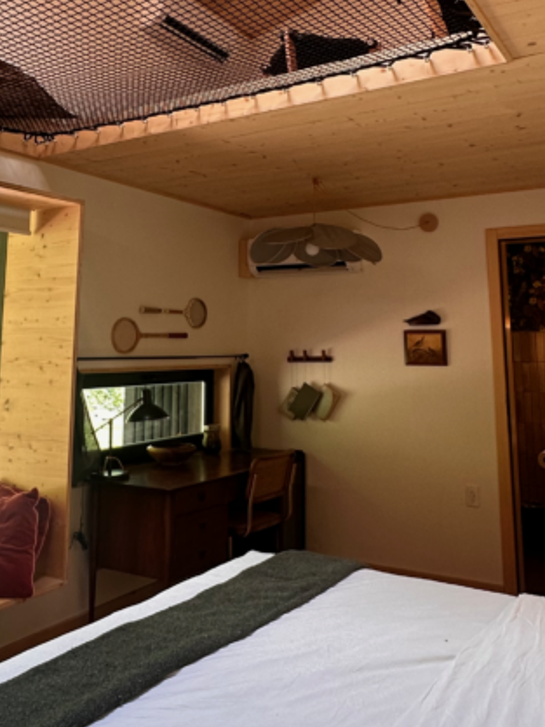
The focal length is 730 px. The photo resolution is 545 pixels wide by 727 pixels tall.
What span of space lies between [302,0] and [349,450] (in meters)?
3.46

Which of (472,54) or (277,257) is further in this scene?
(277,257)

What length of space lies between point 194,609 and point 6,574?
1341 mm

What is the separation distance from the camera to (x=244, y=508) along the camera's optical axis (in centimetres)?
425

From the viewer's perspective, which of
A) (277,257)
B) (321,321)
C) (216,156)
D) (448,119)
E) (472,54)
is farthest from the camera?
(321,321)

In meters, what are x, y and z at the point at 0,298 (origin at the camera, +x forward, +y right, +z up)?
(3.87, -1.46, 0.38)

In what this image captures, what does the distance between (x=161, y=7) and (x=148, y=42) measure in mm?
256

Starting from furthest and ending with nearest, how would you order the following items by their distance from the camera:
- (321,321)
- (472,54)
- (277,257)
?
(321,321)
(277,257)
(472,54)

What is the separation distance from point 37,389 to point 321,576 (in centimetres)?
174

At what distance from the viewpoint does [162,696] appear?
6.65ft

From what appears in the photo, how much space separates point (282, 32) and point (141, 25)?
1.47 feet

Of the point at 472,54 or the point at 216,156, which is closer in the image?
the point at 472,54

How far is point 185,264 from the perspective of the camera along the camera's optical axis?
4.70m

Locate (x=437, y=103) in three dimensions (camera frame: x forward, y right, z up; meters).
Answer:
(2.80, 0.67, 1.06)

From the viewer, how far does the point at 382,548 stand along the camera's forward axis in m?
4.91

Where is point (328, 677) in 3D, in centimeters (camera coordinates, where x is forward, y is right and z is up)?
(214, 14, -80)

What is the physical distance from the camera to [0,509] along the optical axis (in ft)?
11.9

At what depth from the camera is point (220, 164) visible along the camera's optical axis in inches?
146

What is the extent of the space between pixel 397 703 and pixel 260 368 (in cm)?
345

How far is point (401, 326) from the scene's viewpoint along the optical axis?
4.76 m

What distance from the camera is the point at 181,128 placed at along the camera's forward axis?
2.99m

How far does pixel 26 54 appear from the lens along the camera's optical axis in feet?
7.53

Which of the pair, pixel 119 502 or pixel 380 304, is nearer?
pixel 119 502
